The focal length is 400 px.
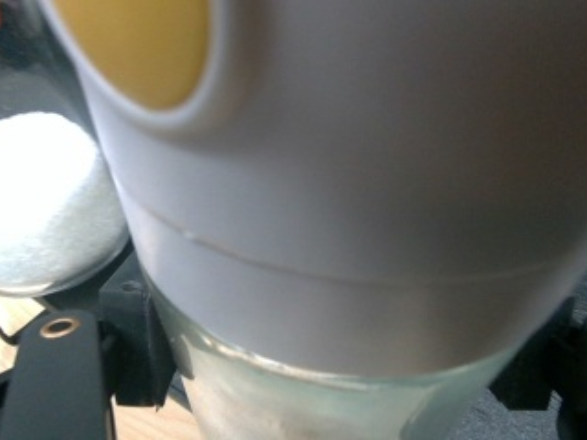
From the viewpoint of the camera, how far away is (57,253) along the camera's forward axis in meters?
0.15

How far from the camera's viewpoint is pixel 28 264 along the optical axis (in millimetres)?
147

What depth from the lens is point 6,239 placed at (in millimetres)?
141

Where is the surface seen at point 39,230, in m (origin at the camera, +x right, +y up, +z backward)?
(-0.095, -0.004, -0.144)

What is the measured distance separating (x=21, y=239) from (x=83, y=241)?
0.02 metres

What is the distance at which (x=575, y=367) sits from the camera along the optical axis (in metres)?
0.07

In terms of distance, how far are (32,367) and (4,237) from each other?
110 millimetres

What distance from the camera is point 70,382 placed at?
54 mm

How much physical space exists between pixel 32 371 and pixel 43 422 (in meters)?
0.01

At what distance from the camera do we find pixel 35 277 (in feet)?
0.49

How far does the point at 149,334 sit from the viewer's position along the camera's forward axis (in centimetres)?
7.2

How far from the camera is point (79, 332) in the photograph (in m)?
0.06

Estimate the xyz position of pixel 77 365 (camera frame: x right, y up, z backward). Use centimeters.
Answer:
(-3.2, -2.1, -5.7)

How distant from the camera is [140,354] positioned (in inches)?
2.84

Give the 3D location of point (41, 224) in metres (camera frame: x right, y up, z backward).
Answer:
(-0.094, -0.002, -0.144)
